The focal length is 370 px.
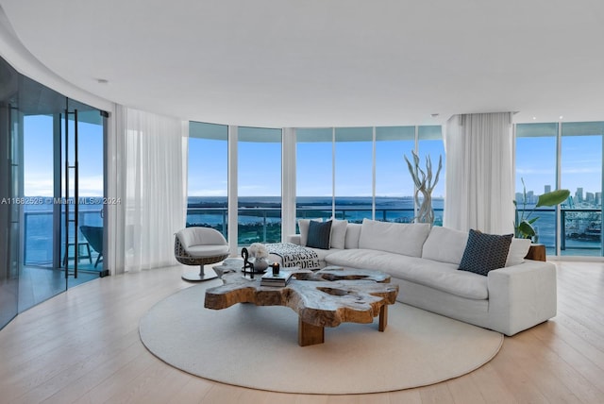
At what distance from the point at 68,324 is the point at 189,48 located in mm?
2748

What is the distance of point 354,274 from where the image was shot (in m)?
3.79

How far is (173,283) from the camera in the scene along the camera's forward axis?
505cm

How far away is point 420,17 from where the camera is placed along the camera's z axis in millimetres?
2697

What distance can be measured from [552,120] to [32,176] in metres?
7.80

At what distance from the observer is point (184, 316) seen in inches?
144

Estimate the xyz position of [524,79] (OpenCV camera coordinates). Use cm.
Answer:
(252, -139, 422)

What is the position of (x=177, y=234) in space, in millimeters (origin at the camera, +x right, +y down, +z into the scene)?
(-1735, 455, 5191)

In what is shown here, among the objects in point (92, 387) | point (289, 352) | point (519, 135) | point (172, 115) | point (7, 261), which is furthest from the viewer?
point (519, 135)

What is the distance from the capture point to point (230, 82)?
4.27m

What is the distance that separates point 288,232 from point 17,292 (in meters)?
4.60

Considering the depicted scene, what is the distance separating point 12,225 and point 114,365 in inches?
78.0

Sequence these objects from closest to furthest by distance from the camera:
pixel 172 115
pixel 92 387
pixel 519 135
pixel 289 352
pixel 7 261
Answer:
1. pixel 92 387
2. pixel 289 352
3. pixel 7 261
4. pixel 172 115
5. pixel 519 135

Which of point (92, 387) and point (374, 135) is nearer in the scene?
point (92, 387)

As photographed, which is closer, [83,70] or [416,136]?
[83,70]

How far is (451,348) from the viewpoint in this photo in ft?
9.60

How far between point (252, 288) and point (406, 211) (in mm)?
5143

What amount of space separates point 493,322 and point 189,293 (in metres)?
3.33

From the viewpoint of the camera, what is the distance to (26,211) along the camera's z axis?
3.84 metres

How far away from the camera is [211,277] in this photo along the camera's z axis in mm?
5359

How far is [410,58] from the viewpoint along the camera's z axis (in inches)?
140

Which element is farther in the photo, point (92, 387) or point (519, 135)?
point (519, 135)

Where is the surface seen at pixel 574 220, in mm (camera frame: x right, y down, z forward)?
(5238, 354, 7145)
